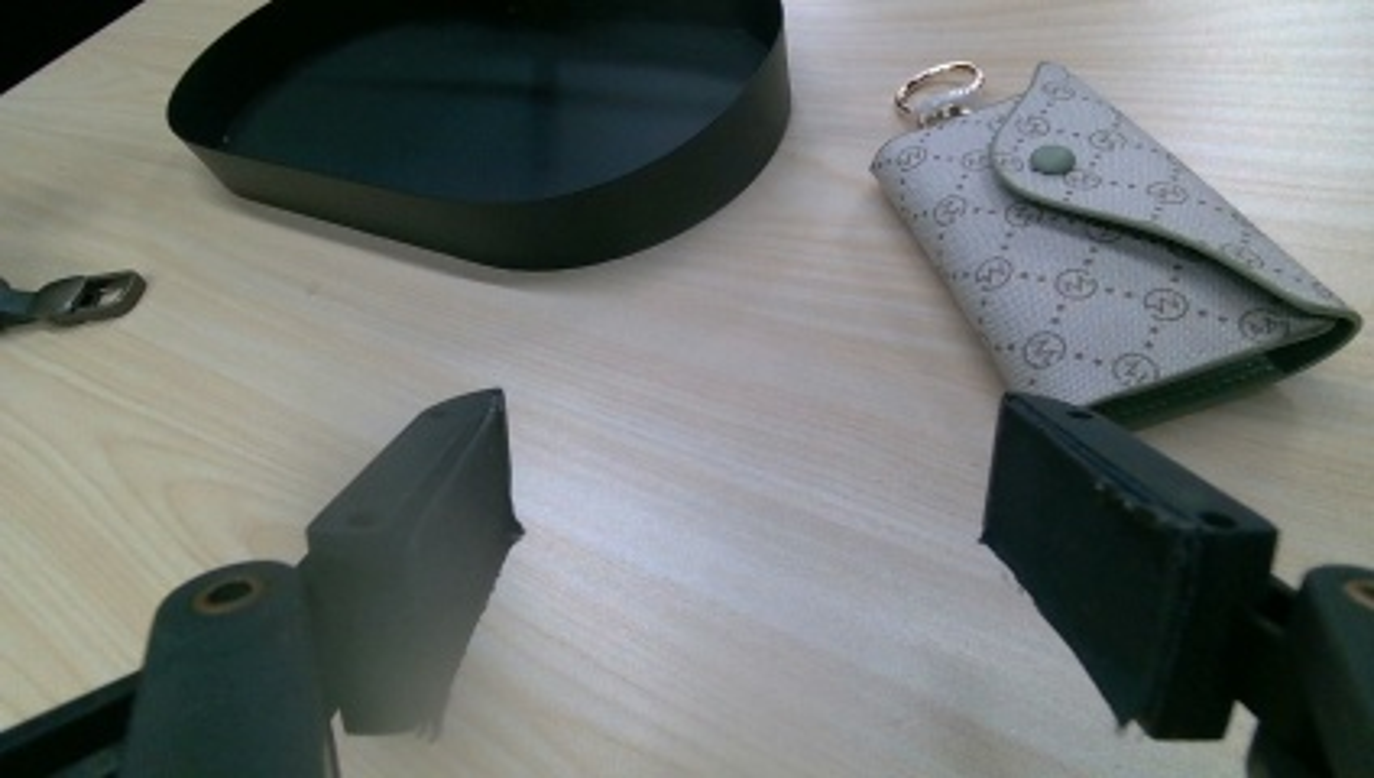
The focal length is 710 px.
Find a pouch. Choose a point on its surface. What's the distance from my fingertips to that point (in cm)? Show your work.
Where the fingertips would meet: pixel (741, 429), depth ≈ 11.2 cm
Pouch: pixel (1119, 267), depth ≈ 15.9 cm
Forward = object depth - fingertip depth = 15.9 - 11.2 = 4.7 cm
Right of the fingertips ≈ 9.0 cm
Down from the fingertips ≈ -3.4 cm
Straight-line distance = √(forward² + right² + down²) = √(4.7² + 9.0² + (-3.4)²) = 10.7 cm
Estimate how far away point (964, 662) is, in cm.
14.0
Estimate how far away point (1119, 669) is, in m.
0.07
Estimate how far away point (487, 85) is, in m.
0.31
